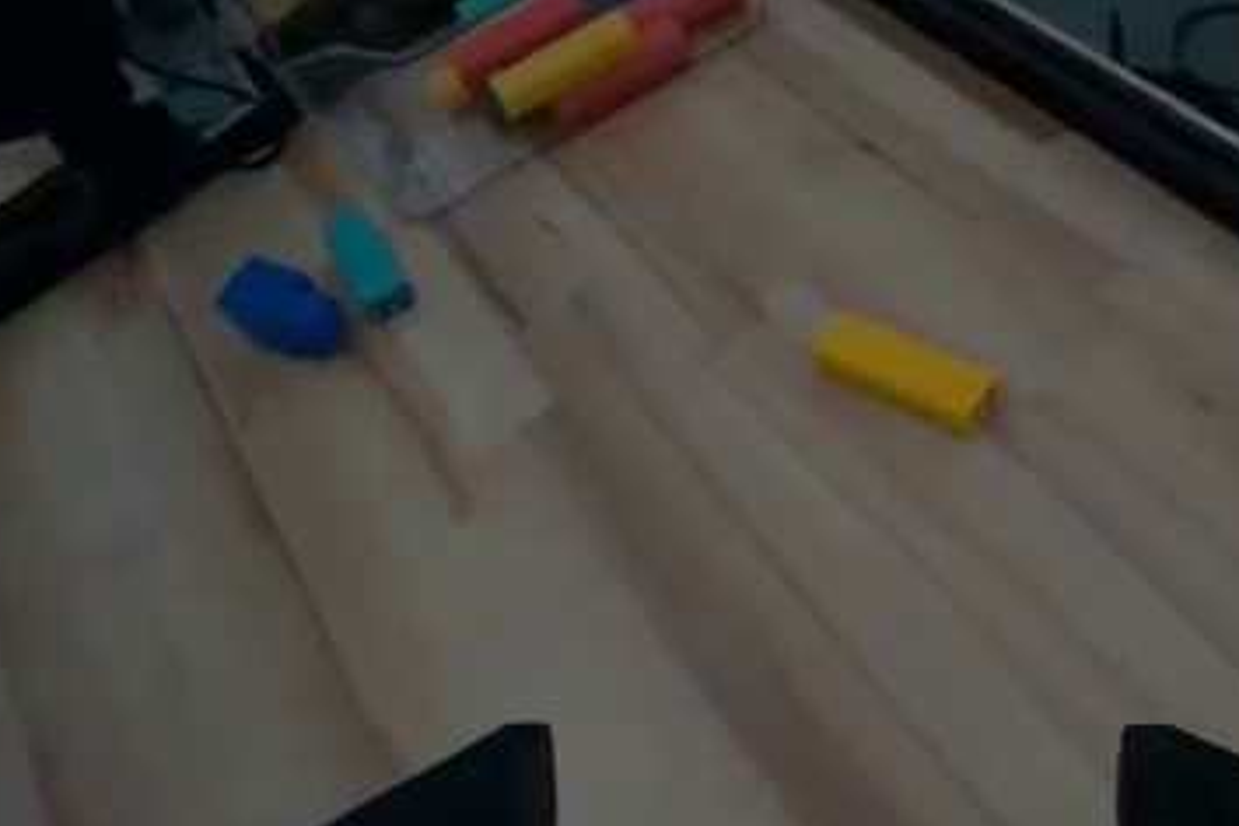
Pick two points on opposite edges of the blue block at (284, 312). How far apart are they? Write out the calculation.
True size ~ 6.3 cm
Edges: (232, 273), (336, 351)
Size in pixels = sqrt((336 - 232)**2 + (351 - 273)**2) = 130 px
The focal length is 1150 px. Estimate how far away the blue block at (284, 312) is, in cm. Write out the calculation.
Depth = focal length * true size / size in pixels = 1150 * 6.3 / 130 = 55.7 cm
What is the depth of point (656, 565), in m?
0.446
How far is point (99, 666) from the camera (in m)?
0.500
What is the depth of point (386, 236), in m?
0.592
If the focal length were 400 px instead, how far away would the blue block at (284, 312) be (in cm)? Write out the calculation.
Depth = focal length * true size / size in pixels = 400 * 6.3 / 130 = 19.4 cm
